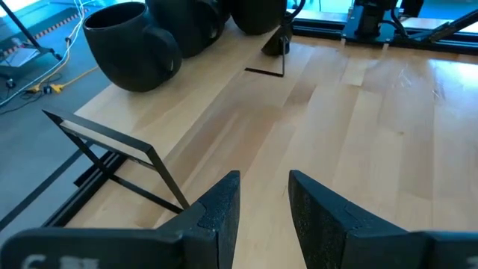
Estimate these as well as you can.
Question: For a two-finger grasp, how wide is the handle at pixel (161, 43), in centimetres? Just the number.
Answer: 3.4

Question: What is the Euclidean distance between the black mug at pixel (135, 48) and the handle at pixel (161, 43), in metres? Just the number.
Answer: 0.035

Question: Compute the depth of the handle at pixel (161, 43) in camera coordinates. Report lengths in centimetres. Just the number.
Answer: 31.4

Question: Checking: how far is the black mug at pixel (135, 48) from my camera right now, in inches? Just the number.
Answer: 12.3

